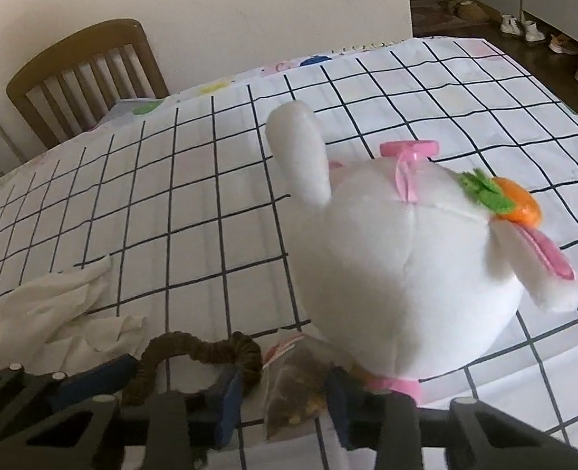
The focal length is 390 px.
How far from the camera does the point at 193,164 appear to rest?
317 millimetres

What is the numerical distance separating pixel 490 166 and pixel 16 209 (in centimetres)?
45.5

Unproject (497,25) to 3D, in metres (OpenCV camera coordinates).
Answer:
(1.288, -1.356, 1.968)

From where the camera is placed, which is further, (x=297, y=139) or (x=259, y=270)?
(x=259, y=270)

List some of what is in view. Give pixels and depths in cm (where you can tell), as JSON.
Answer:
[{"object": "white plush rabbit", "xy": [404, 265], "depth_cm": 12.6}, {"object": "small clear bag", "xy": [293, 387]}, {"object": "white cloth", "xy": [45, 308], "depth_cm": 21.7}]

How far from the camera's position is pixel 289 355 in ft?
0.517

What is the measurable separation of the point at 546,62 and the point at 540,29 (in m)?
0.359

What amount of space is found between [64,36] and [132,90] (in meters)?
0.271

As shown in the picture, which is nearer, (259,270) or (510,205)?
(510,205)

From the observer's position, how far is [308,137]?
0.142 m

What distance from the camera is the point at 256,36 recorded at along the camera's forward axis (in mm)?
1008

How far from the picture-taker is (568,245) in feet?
0.640

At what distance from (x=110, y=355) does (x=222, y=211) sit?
0.123 m

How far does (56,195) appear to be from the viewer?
350 mm

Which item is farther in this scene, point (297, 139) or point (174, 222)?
point (174, 222)

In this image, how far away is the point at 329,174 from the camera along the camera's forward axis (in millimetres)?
150

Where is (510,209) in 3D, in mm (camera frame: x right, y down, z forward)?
(74, -10, 118)

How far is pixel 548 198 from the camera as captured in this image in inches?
8.67
